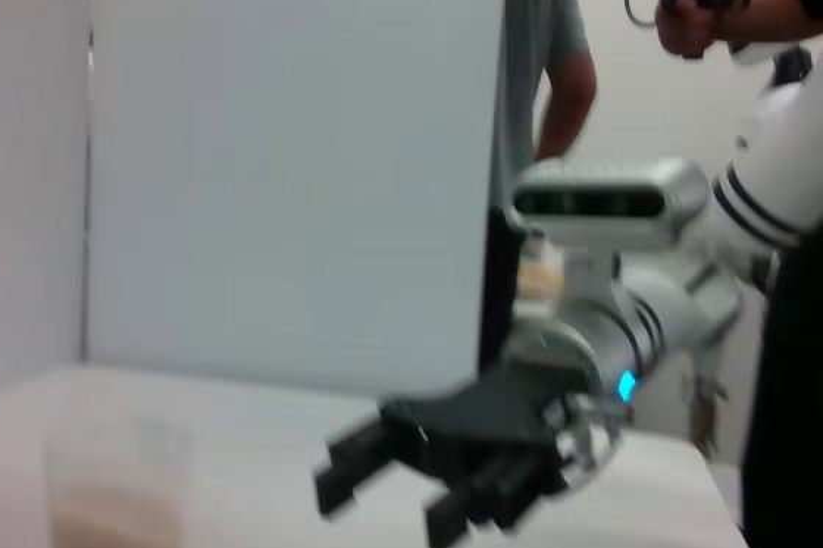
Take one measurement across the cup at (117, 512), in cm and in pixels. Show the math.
Real span ≈ 5.8 cm
Edge pixels: (49, 512), (184, 512)
Apparent span = 184 − 49 = 135 px
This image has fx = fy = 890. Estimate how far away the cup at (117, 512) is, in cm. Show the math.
Depth = focal length × real span ÷ apparent span = 890 × 5.8 ÷ 135 = 38.2 cm
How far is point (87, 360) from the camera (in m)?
0.911
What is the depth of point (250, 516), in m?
0.545
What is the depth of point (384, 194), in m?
0.818
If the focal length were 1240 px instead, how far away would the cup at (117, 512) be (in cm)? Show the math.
Depth = focal length × real span ÷ apparent span = 1240 × 5.8 ÷ 135 = 53.3 cm
